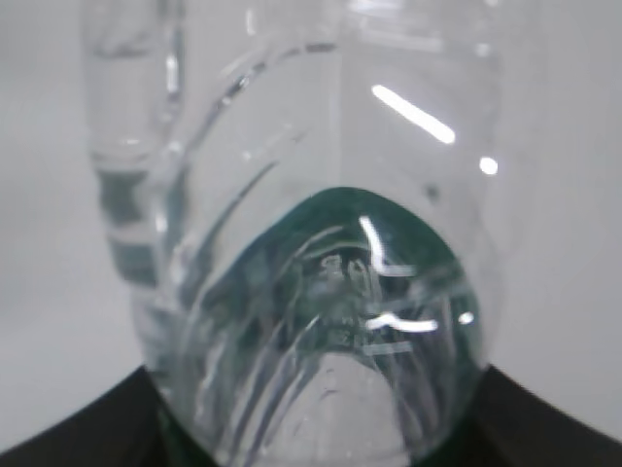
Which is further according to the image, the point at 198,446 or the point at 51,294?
the point at 51,294

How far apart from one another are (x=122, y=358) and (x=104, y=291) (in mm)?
60

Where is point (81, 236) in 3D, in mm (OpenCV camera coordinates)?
(-130, 12, 270)

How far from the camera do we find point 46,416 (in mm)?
264

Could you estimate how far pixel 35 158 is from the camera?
0.23 metres

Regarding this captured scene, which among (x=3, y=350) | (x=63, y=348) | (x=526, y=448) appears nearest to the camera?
(x=526, y=448)

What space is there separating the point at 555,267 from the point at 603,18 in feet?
0.56

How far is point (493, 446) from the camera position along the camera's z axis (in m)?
0.06

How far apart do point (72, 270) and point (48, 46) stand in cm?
11.8

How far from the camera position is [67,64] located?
0.24m

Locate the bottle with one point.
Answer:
(311, 194)

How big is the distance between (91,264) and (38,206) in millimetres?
55

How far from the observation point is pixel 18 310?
0.770ft

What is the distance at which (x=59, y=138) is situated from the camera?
0.24 metres

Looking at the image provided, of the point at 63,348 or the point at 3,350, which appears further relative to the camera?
the point at 63,348

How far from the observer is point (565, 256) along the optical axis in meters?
0.32

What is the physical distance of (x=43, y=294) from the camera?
0.25m

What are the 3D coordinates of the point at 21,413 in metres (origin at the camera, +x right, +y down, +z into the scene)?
(-0.149, 0.101, 0.246)
